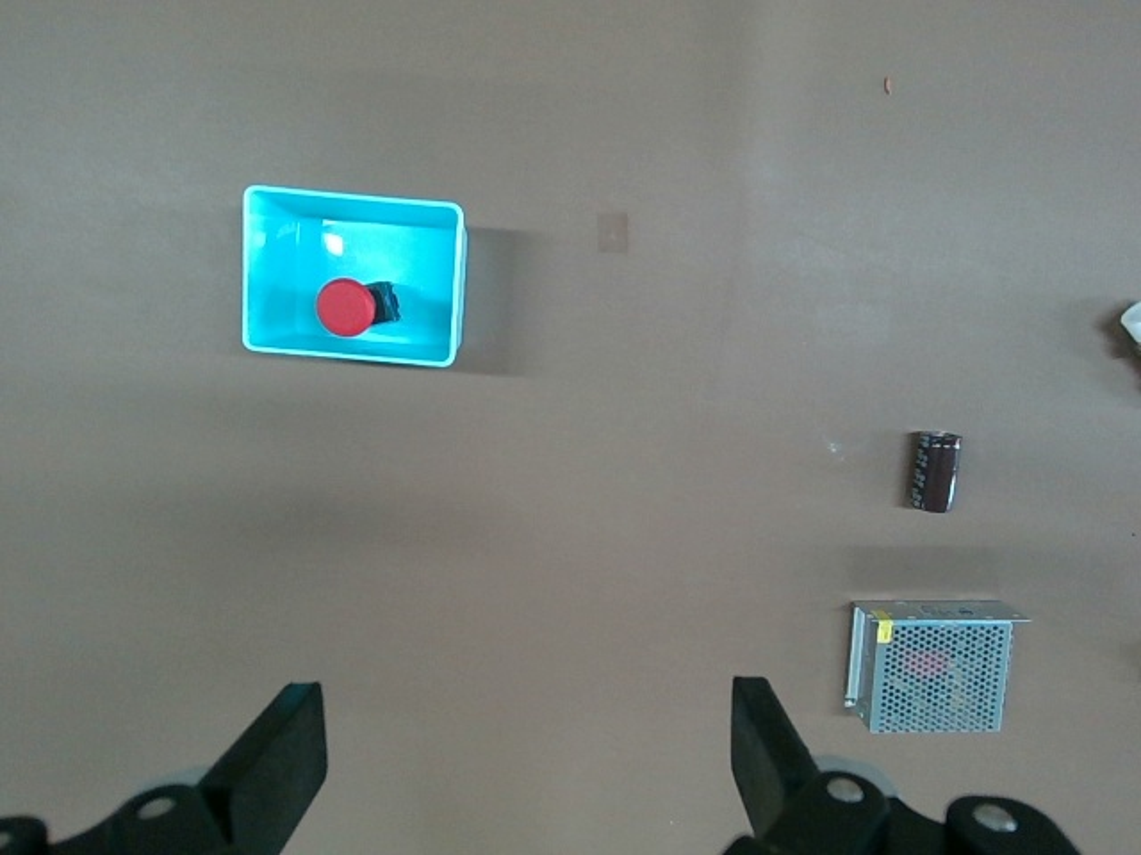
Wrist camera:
Query: How wide does the hand have to open to take the red button @ (346,303) in inches?
Result: 1.5 in
Query: At what distance from the camera does the red button @ (346,303) appear in inches?
Result: 18.1 in
